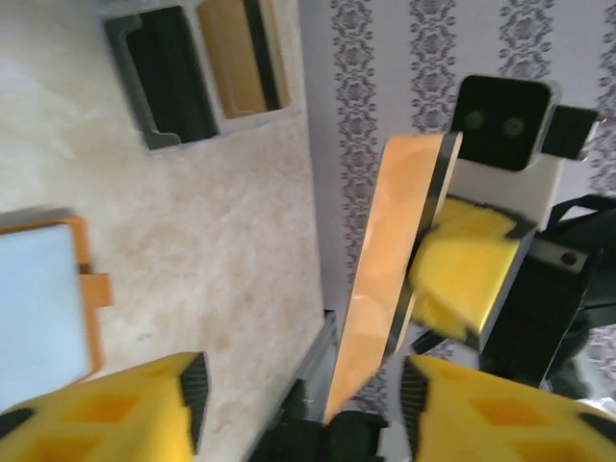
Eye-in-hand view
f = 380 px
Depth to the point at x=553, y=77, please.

It's 571 mm away.

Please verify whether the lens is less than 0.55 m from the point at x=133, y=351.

Yes

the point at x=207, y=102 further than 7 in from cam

Yes

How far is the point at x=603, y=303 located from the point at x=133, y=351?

They're about 322 mm apart.

